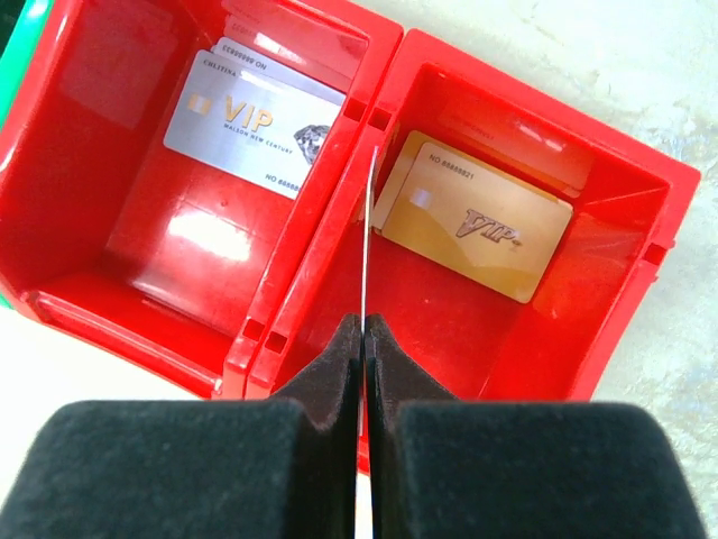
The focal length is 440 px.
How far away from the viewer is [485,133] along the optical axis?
191 millimetres

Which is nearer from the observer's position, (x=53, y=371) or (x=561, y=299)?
(x=561, y=299)

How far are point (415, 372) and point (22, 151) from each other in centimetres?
16.8

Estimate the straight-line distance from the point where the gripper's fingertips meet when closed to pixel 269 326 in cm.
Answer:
3.7

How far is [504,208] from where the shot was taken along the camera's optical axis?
227mm

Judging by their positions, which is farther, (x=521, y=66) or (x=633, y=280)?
(x=521, y=66)

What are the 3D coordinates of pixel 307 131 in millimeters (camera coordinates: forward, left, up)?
(228, 30, 74)

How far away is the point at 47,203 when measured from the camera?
7.32 inches

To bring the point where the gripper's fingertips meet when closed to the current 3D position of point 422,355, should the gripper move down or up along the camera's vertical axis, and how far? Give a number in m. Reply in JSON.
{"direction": "down", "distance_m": 0.027}

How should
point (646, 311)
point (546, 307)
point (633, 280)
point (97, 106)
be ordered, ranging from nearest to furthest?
1. point (633, 280)
2. point (97, 106)
3. point (546, 307)
4. point (646, 311)

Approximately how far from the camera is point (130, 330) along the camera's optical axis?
0.649ft

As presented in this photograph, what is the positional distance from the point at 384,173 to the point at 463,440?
0.20m

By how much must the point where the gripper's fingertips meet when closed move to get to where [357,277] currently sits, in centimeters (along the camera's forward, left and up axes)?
(8.4, 0.4, 1.5)

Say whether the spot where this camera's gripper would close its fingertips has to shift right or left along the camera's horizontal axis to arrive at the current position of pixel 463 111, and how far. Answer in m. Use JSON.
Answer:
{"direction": "right", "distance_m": 0.041}

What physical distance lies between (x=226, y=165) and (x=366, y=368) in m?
0.17

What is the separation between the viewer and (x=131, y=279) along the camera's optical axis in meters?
0.24

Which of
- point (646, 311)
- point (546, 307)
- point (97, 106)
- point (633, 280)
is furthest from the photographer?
point (646, 311)

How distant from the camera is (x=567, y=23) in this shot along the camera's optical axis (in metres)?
0.23

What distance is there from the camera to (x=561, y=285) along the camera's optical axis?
0.21 meters

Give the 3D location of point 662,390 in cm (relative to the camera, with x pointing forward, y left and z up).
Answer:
(23.9, -16.3, -6.3)

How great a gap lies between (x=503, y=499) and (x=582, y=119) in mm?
162

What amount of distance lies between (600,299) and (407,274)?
94mm

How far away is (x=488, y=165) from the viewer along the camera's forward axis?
226 millimetres

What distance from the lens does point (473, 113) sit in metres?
0.18

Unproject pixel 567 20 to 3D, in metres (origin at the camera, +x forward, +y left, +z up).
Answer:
(0.230, -0.106, 0.134)

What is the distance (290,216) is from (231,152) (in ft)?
0.30
